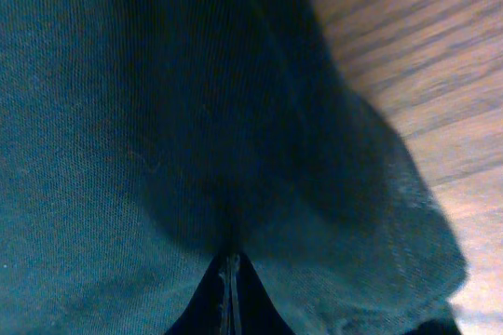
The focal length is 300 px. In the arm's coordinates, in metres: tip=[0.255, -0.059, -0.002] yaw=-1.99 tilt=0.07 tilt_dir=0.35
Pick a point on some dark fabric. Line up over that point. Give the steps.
Dark fabric: at (130, 111)
Spot straight below the gripper: (231, 257)
Offset right in the picture: about -0.029 m
Offset up in the picture: about 0.050 m
Picture right, in the arm's axes = (cos(yaw), sin(yaw)) = (cos(-1.99), sin(-1.99)) = (-0.407, -0.913)
Picture up, in the arm's axes = (-sin(yaw), cos(yaw)) = (0.913, -0.407)
Move = offset right * picture right + offset up * picture up = -0.029 * (-0.407, -0.913) + 0.050 * (0.913, -0.407) = (0.057, 0.006) m
New position = tip + move = (0.255, -0.059) + (0.057, 0.006) = (0.312, -0.053) m
Distance to move = sqrt(0.057^2 + 0.006^2) = 0.057 m
Lined up already (within 0.02 m)? 0.057 >= 0.02, so no
